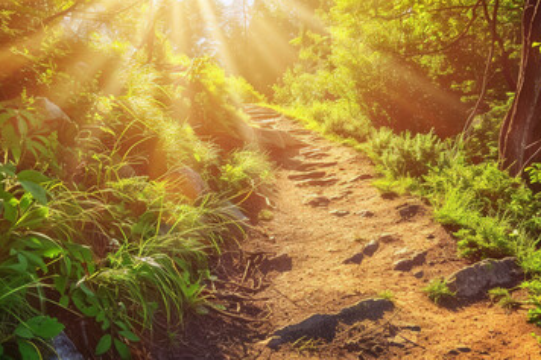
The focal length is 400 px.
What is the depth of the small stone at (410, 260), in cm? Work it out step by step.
Endpoints: (392, 268), (427, 254)
Physical size: about 42.2 cm
Size in the image = sqrt((427 - 392)^2 + (268 - 254)^2) = 38 px
Depth = focal length * physical size / size in the image = 400 * 42.2 / 38 = 444.2 cm
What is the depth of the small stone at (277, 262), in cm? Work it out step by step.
Endpoints: (261, 268), (292, 260)
Physical size: about 37.0 cm
Size in the image = sqrt((292 - 261)^2 + (268 - 260)^2) = 32 px
Depth = focal length * physical size / size in the image = 400 * 37.0 / 32 = 462.5 cm
